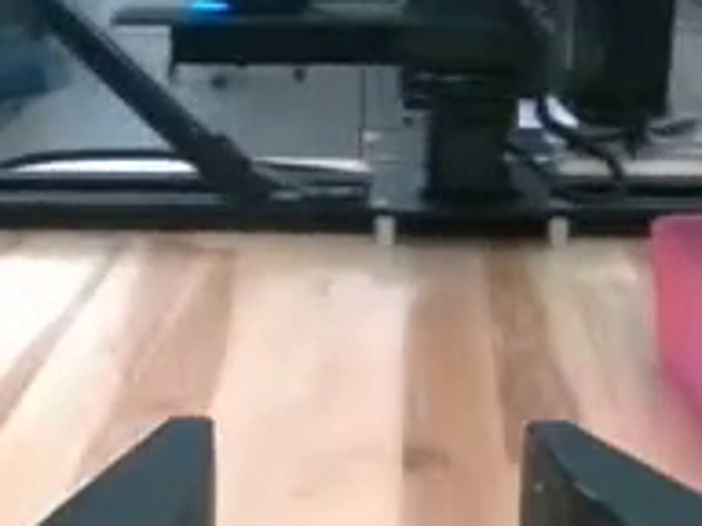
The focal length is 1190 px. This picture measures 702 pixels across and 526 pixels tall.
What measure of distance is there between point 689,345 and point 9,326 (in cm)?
28.6

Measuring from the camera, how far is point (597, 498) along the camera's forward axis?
0.09m

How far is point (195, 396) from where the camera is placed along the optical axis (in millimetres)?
458

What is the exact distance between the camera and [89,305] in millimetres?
542

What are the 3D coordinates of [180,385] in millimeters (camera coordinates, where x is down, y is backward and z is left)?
(49, -468, 68)

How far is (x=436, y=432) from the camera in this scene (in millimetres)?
439

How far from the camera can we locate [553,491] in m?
0.10

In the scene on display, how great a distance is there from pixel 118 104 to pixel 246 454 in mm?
397

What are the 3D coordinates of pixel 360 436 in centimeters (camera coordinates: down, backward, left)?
(6.4, -43.7, -0.2)

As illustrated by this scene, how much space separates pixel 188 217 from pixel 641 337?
242mm

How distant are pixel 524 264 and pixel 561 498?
19.52 inches

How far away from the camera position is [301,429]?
438mm

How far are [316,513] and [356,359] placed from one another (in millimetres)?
109

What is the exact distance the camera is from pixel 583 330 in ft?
1.71

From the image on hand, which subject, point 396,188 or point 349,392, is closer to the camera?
point 349,392

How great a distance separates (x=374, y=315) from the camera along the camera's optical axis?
0.53m

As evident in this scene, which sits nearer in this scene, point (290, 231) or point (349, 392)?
point (349, 392)

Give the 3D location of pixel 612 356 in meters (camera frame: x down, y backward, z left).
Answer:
(0.038, -0.499, -0.106)

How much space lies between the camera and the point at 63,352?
1.620 feet

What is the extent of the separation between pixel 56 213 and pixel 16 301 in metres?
0.10
